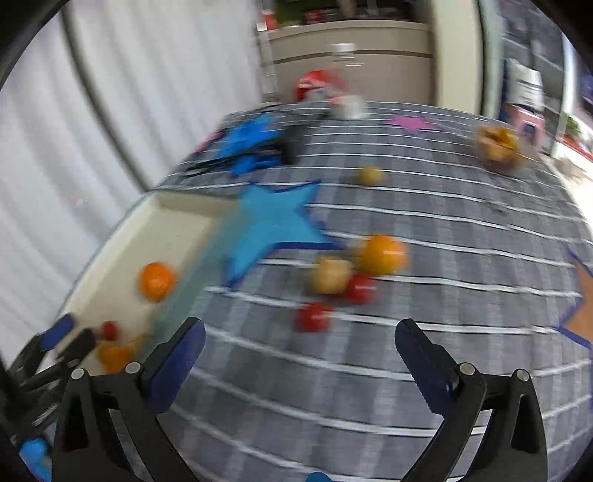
Q1. Depth reading at the woven grey checked tablecloth seen at (426, 230)?
(A) 0.190 m
(B) 0.087 m
A1. A

Q2. Depth reading at the spot at pixel (318, 370)?
(A) 0.139 m
(B) 0.231 m
A2. A

Q3. Depth reading at the spot at pixel (442, 285)?
(A) 0.638 m
(B) 0.155 m
(C) 0.314 m
A3. B

Q4. Depth reading at the spot at pixel (198, 424)?
(A) 0.062 m
(B) 0.123 m
A4. B

Q5. Depth reading at the spot at pixel (403, 180)?
(A) 0.035 m
(B) 0.126 m
(C) 0.239 m
(D) 0.067 m
A5. C

Q6. Depth reading at the spot at pixel (413, 353)?
(A) 0.079 m
(B) 0.160 m
A6. A

